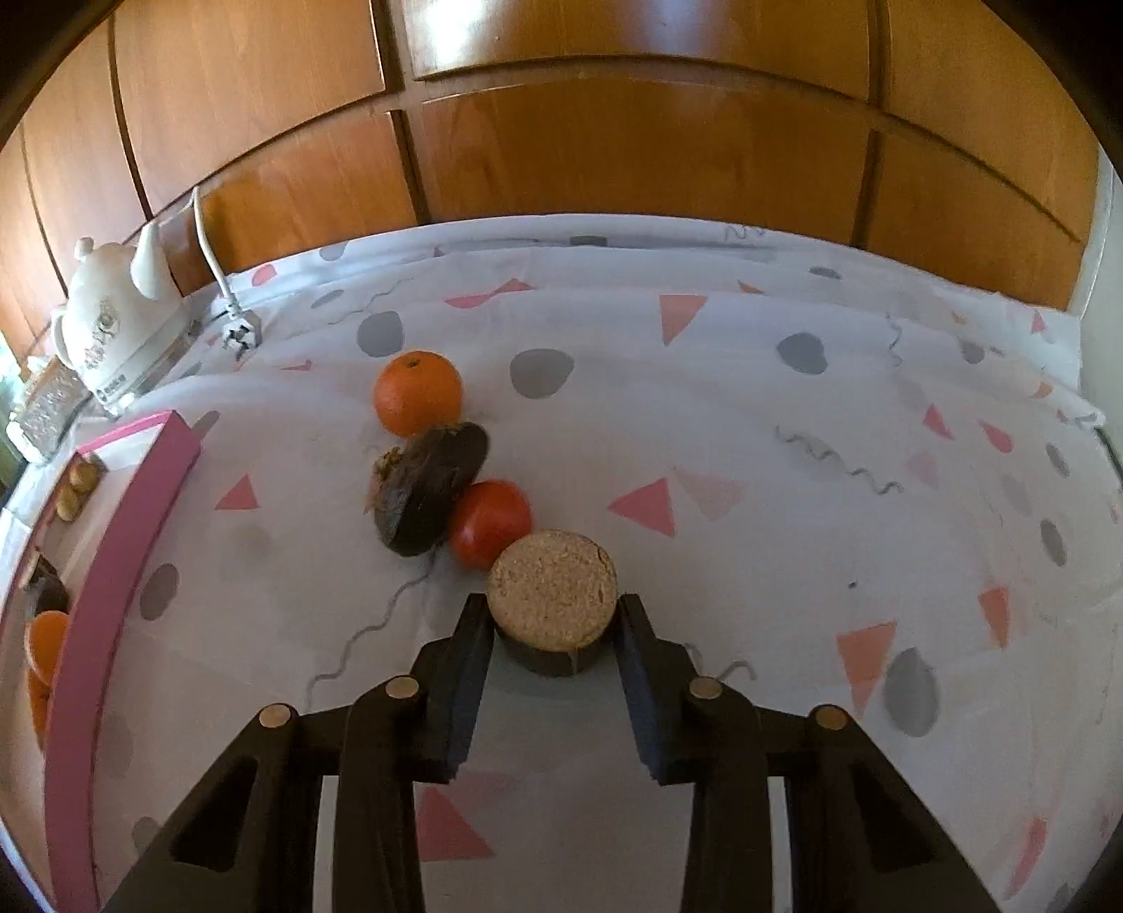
Query: Locate the cork-topped dark stump in 3D relative to the camera. Output x, y, z in cm, where the axes are x right, y down, z forward.
Result: (0.0, 2.9, 10.6)
